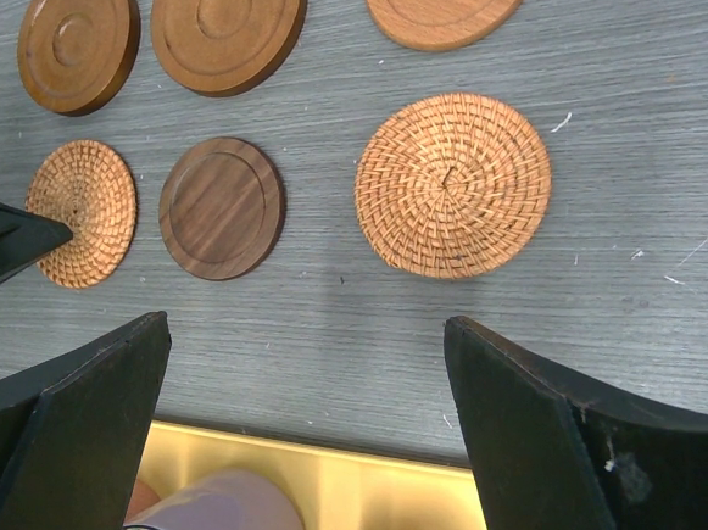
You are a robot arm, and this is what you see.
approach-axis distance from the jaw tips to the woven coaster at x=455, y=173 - 11.3cm.
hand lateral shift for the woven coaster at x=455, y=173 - Right 7.6cm.
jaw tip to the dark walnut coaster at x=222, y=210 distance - 16.6cm.
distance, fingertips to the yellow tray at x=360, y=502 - 16.0cm.
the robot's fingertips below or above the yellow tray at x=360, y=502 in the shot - Above.
